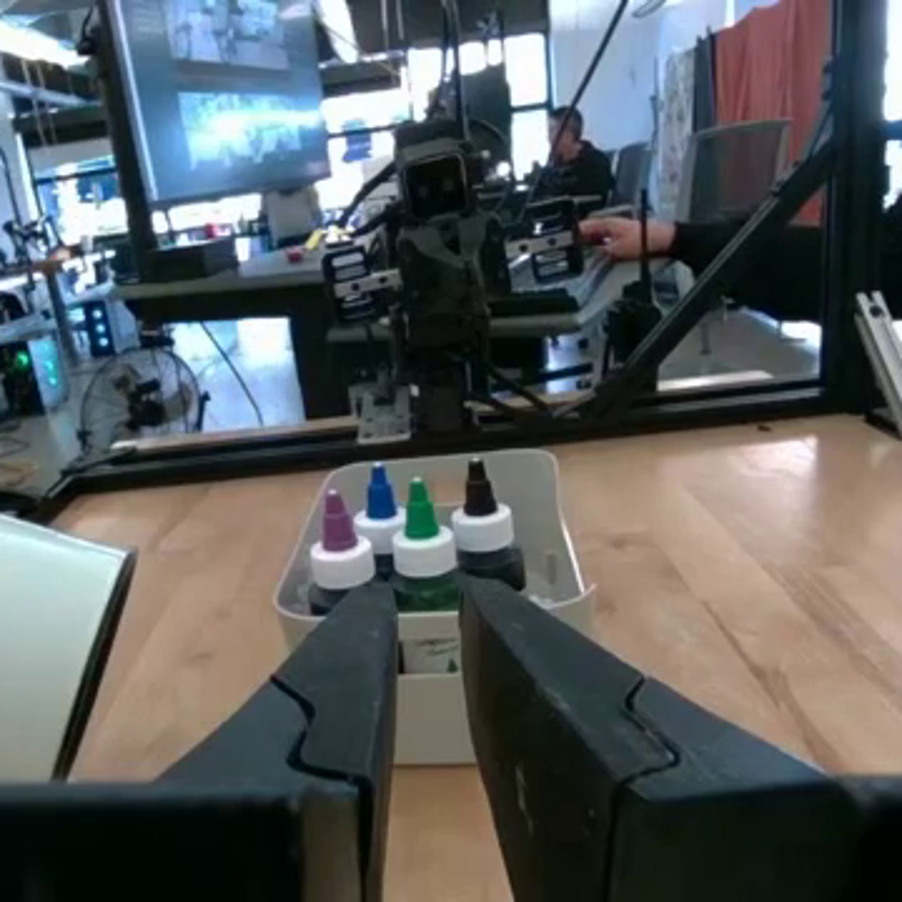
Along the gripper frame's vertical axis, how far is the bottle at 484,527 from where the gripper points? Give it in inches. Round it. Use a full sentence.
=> In the end effector's frame, the vertical correction needed to align with the bottle at 484,527 is 4 in down.
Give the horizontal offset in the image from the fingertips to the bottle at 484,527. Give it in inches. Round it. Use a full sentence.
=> The left-right offset of the bottle at 484,527 with respect to the end effector is 2 in to the right.
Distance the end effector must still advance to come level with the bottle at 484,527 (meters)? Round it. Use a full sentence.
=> The fingertips would come level with the bottle at 484,527 after a forward move of 0.24 m.
